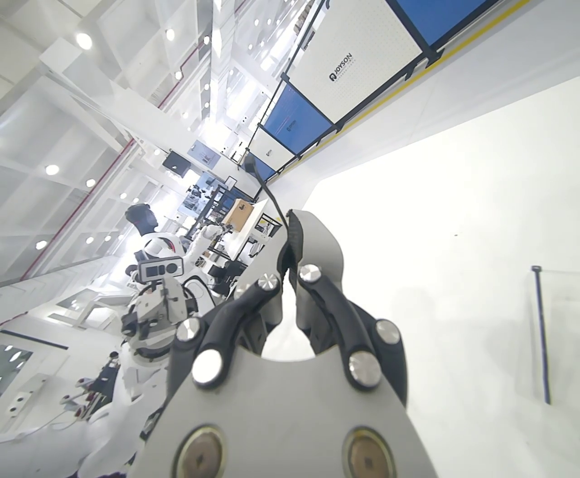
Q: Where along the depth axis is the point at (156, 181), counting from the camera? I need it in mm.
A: 5097 millimeters.
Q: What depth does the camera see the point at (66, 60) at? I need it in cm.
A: 260 centimeters.
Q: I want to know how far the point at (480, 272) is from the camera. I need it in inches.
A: 9 inches.
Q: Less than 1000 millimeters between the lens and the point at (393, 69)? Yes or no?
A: No.
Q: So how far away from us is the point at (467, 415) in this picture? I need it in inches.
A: 7 inches.
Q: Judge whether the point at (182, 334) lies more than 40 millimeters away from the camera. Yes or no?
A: Yes.
